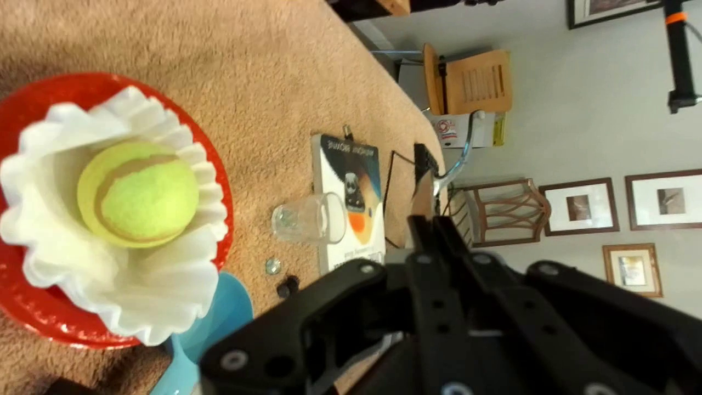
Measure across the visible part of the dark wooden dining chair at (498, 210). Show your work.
Actual size ≈ 42.0 cm
Edges: (496, 183), (502, 245)
Size in the image = √((502 - 496)² + (245 - 183)²) = 62 px
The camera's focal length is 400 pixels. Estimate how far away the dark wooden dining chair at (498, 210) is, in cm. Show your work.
Distance = focal length · actual size / size in the image = 400 · 42.0 / 62 = 271.0 cm
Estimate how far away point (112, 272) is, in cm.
24.2
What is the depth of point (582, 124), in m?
2.480
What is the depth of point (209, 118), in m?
0.342
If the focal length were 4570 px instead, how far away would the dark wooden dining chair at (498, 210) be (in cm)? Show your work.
Distance = focal length · actual size / size in the image = 4570 · 42.0 / 62 = 3095.8 cm
